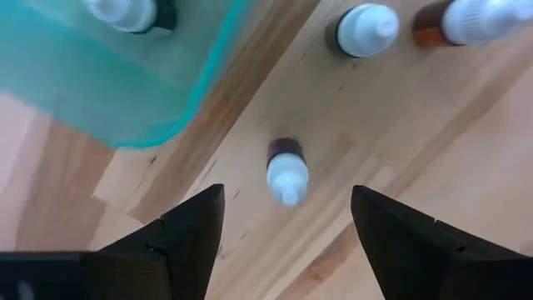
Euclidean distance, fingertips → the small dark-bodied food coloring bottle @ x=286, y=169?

0.5 inches

